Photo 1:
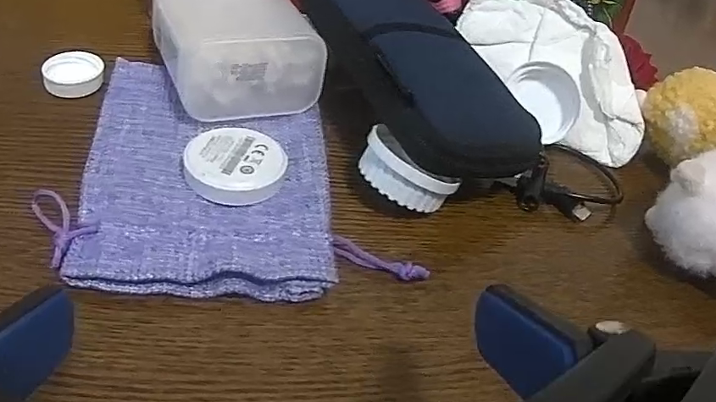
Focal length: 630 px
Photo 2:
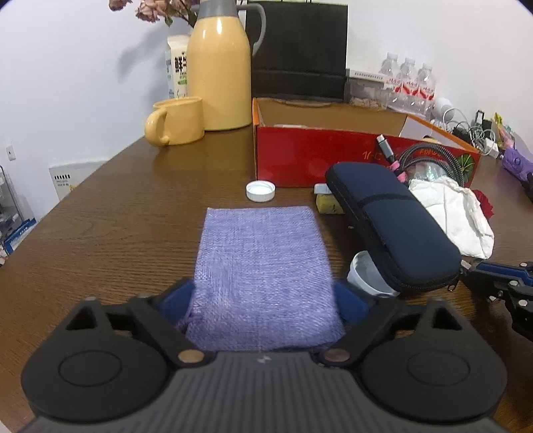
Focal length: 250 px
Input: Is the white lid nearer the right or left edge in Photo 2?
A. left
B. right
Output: B
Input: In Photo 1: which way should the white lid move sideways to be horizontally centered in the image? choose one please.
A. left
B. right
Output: B
